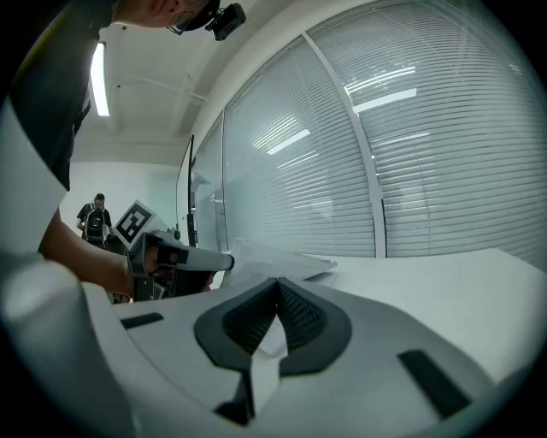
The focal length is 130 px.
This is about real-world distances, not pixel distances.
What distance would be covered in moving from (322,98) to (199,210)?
1.77m

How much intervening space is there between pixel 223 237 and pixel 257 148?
0.81 metres

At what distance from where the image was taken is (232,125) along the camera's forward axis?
99.8 centimetres

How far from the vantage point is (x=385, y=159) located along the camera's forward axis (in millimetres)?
334

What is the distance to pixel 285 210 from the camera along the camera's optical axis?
25.53 inches

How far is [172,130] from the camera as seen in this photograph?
203.8cm

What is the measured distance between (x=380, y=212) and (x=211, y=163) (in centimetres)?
154.4

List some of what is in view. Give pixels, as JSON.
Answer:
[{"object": "raised book", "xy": [282, 257]}]

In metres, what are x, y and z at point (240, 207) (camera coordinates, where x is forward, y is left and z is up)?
(0.918, 0.254, 0.064)

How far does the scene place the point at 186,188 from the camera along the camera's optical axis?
74.5 cm

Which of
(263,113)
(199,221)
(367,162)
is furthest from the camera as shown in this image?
(199,221)

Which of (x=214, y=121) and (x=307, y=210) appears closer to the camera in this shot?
(x=307, y=210)

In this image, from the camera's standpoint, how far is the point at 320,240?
52.8 centimetres

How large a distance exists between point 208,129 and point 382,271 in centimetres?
205.2

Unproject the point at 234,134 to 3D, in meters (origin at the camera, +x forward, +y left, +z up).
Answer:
(0.964, 0.347, 0.690)

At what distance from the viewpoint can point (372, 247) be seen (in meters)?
0.39

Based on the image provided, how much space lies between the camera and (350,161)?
42.1 centimetres

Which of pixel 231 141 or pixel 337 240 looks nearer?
pixel 337 240
